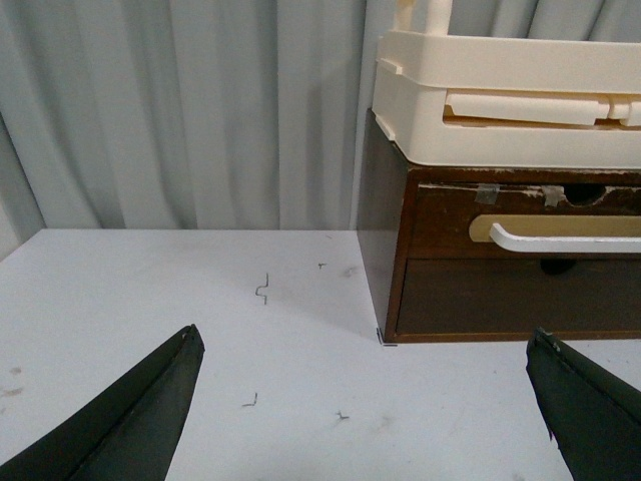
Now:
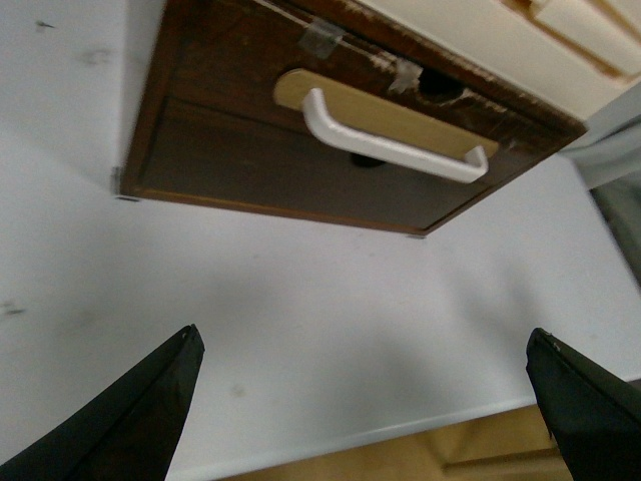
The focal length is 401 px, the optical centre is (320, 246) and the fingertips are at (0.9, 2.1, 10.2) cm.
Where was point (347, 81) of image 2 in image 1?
[513, 212]
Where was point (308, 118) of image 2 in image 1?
[496, 240]
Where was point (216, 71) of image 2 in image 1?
[432, 234]
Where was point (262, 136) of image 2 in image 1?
[471, 268]
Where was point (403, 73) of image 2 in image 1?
[550, 193]
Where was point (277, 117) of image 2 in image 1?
[477, 251]
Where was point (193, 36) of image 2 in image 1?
[417, 218]
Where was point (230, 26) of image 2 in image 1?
[435, 206]
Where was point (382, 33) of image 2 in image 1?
[523, 176]
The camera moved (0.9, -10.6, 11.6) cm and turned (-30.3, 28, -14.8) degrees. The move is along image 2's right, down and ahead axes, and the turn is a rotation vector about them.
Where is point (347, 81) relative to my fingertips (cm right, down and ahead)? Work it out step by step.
Same point in image 1: (513, 212)
Lens distortion: small
Corrected for the turn = (513, 212) rotated by (30.3, -28, 14.8) degrees = (347, 14)
Disparity in y = 14 - 81 = -67 px
Pixels from centre = 14 - 246 = -232 px
Depth = (focal length · move down - pixels from centre · move ahead) / disparity = (401 · (-10.6) - (-232) · 11.6) / (-67) = (-4250.6 - (-2691.2)) / (-67) = -1559.4 / (-67) = 23.3 cm
Right of the camera = (x - centre x) · depth / focal length = (347 - 320) · 23.3 / 401 = 1.6 cm
Down from the camera = (y - centre y) · depth / focal length = (81 - 246) · 23.3 / 401 = -9.6 cm
From the fingertips = (right, down, depth) - fingertips = (1.6, -9.6, 23.3) - (0.9, 2.1, 10.2) = (0.7, -11.7, 13.1) cm
Between the fingers? no
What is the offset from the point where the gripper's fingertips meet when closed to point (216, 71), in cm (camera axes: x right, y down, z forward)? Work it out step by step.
Same point in image 1: (432, 234)
Lens distortion: small
Corrected for the turn = (432, 234) rotated by (30.3, -28, 14.8) degrees = (262, 4)
Disparity in y = 4 - 71 = -67 px
Pixels from centre = 4 - 246 = -242 px
Depth = (focal length · move down - pixels from centre · move ahead) / disparity = (401 · (-10.6) - (-242) · 11.6) / (-67) = (-4250.6 - (-2807.2)) / (-67) = -1443.4 / (-67) = 21.5 cm
Right of the camera = (x - centre x) · depth / focal length = (216 - 320) · 21.5 / 401 = -5.6 cm
Down from the camera = (y - centre y) · depth / focal length = (71 - 246) · 21.5 / 401 = -9.4 cm
From the fingertips = (right, down, depth) - fingertips = (-5.6, -9.4, 21.5) - (0.9, 2.1, 10.2) = (-6.5, -11.5, 11.3) cm
Between the fingers? no
